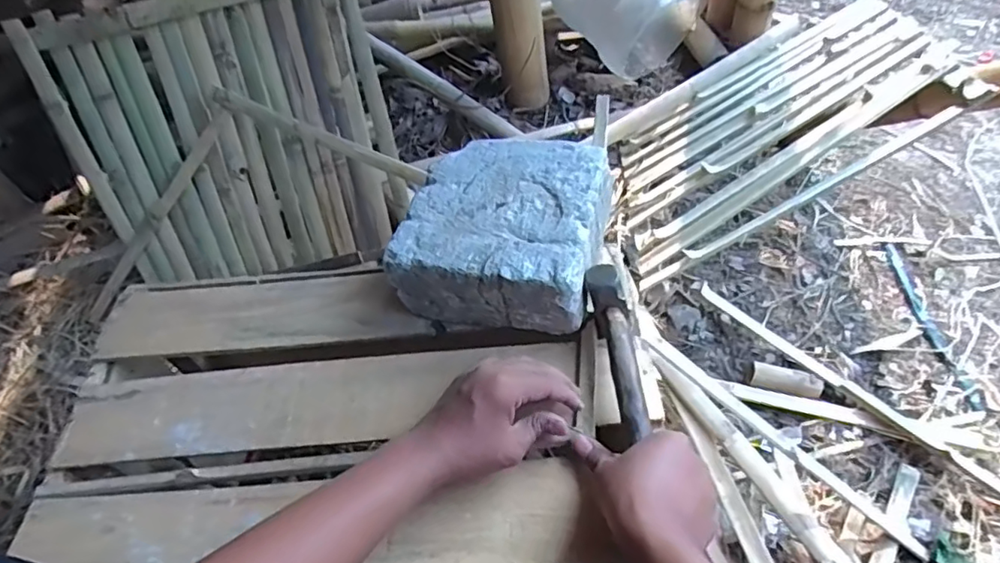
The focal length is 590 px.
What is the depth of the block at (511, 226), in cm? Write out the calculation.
Opposite edges: (387, 244), (601, 244)
True size ≈ 22.6 cm
Apparent size = 601 - 387 = 214 px
Depth = focal length · true size / apparent size = 590 · 22.6 / 214 = 62.3 cm
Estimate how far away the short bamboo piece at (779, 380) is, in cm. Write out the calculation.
Opposite edges: (744, 372), (824, 388)
True size ≈ 12.7 cm
Apparent size = √((824 - 744)² + (388 - 372)²) = 82 px
Depth = focal length · true size / apparent size = 590 · 12.7 / 82 = 91.4 cm
